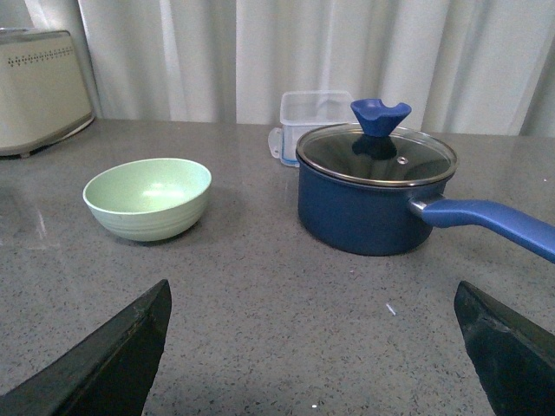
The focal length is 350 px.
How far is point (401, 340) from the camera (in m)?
0.27
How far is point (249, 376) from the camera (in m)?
0.24
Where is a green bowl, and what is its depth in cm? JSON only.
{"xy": [149, 198], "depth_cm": 43.4}
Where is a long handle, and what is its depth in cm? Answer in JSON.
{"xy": [494, 221], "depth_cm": 24.8}
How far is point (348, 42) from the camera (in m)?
0.64
